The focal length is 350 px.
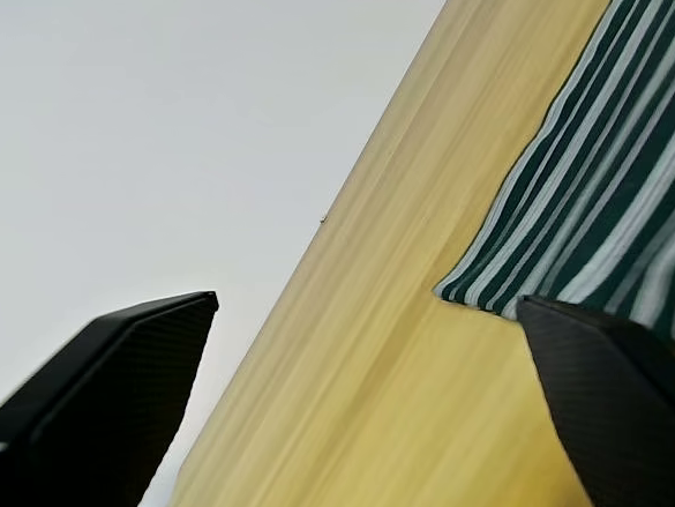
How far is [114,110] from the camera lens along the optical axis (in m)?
0.58

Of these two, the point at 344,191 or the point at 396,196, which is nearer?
the point at 396,196

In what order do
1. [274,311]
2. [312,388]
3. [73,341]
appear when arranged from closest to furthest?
[73,341]
[312,388]
[274,311]

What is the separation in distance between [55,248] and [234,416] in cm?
40.8

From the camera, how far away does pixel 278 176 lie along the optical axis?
0.67 meters

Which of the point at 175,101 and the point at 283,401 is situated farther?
the point at 175,101

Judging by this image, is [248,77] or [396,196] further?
[248,77]

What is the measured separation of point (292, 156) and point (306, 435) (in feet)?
1.62

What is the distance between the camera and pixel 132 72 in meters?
0.58

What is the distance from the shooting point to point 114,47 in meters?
0.57

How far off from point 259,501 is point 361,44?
2.355 feet

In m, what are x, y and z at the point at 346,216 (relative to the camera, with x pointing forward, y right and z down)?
(0.623, 0.017, -0.065)

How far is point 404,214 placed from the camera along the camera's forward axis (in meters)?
0.41

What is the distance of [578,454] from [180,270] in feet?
2.25

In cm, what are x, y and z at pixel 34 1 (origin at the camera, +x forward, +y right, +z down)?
(53.3, -44.5, -36.9)

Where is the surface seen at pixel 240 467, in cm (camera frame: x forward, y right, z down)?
(44.7, -12.5, 27.6)

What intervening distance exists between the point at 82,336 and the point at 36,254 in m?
0.70

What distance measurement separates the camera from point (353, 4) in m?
0.64

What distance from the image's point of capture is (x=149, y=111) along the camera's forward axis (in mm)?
597

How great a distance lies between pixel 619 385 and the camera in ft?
0.18

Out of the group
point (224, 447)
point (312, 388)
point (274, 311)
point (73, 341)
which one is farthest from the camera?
point (274, 311)

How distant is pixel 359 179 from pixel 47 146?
50.7cm

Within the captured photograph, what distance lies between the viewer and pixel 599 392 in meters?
0.06
